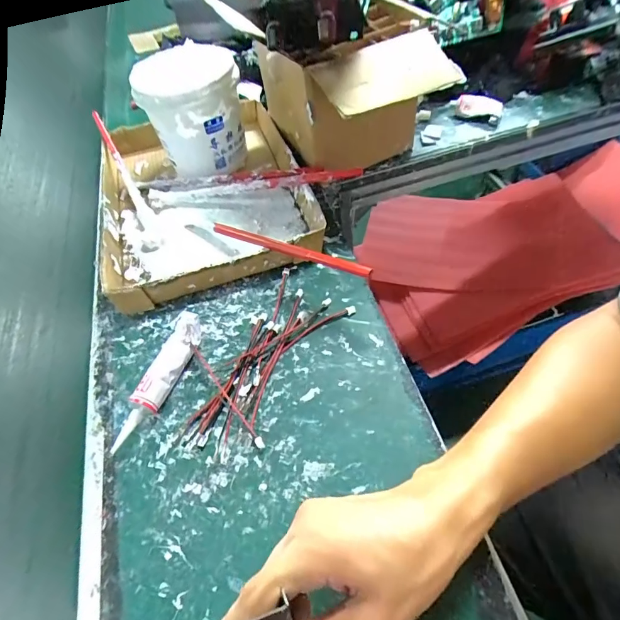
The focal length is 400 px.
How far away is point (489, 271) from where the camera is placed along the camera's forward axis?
0.902m

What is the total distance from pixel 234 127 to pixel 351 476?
43.8 cm

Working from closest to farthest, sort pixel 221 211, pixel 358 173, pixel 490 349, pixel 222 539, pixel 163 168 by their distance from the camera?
pixel 222 539 < pixel 358 173 < pixel 221 211 < pixel 163 168 < pixel 490 349

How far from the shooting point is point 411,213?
1040 millimetres

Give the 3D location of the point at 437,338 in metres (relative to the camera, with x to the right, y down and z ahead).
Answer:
(0.274, 0.062, 0.854)

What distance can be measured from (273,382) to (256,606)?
180 millimetres

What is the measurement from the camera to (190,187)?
511 millimetres

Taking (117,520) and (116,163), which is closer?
(117,520)

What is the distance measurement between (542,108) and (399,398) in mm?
446

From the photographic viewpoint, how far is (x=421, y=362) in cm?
85.1

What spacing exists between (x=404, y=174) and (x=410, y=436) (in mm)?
345

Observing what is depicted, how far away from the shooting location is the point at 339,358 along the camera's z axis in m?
0.363

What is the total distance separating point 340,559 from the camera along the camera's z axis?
0.646 feet

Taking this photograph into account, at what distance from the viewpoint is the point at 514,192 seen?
101.3cm

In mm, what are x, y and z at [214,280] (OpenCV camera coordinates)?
(-101, -31, 416)

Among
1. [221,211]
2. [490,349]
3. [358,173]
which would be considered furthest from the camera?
[490,349]

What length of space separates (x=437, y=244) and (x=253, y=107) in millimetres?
562

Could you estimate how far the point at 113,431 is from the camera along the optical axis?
1.139ft

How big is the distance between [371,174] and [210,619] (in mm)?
472

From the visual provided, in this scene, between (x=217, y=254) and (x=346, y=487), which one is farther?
(x=217, y=254)

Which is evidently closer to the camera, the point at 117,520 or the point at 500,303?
the point at 117,520

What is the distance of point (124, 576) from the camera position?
0.930 feet

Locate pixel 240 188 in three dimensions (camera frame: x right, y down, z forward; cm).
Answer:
(-8.3, -14.4, 47.3)
